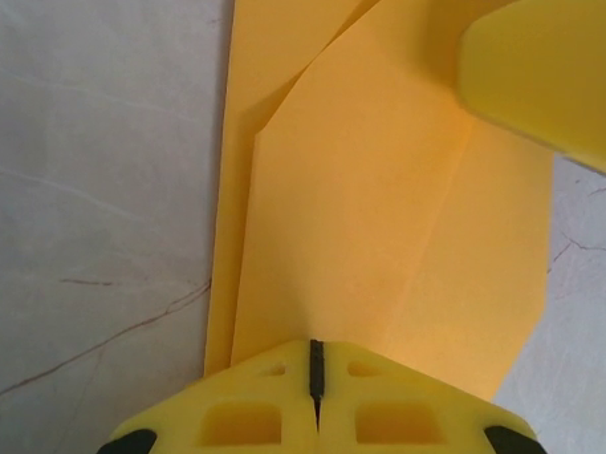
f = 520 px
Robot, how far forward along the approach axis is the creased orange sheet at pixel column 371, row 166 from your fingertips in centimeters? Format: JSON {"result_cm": 2.0}
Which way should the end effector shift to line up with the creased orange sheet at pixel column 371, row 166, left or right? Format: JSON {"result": "right"}
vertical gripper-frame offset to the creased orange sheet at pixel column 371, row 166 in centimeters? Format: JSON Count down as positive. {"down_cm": -3.1}
